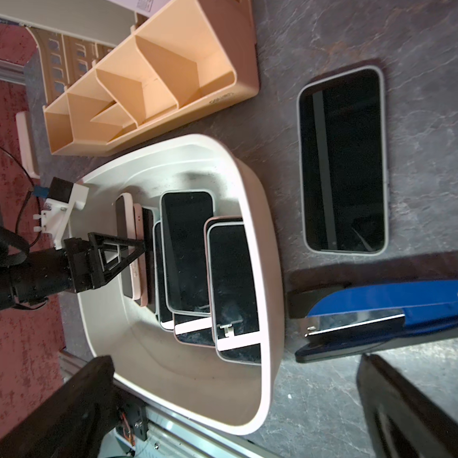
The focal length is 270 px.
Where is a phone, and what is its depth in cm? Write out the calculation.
Pixel: (340, 103)
Opposite edges: (300, 162), (385, 159)
Size in pixels = sqrt((385 - 300)^2 + (162 - 159)^2) = 85 px
True size ≈ 7.3 cm
Depth = focal length * true size / size in pixels = 270 * 7.3 / 85 = 23.2 cm
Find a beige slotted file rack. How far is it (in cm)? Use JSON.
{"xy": [179, 72], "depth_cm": 30.6}
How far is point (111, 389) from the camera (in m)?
0.10
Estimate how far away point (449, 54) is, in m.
0.20
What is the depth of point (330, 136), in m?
0.24
